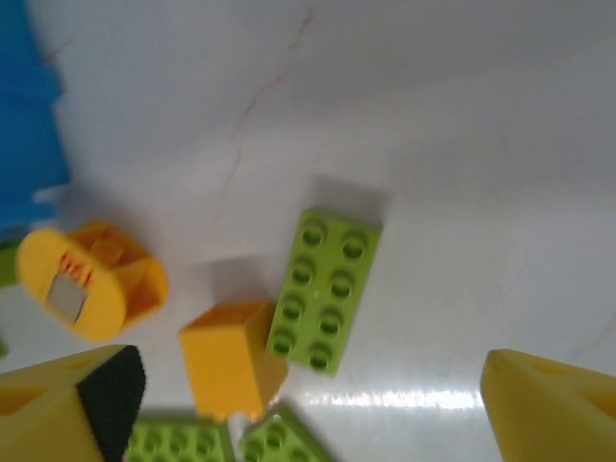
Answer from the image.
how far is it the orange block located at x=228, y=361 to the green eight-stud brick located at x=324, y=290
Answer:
approx. 2 inches
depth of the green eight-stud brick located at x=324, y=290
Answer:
approx. 6 inches
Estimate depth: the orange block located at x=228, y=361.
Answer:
approx. 6 inches
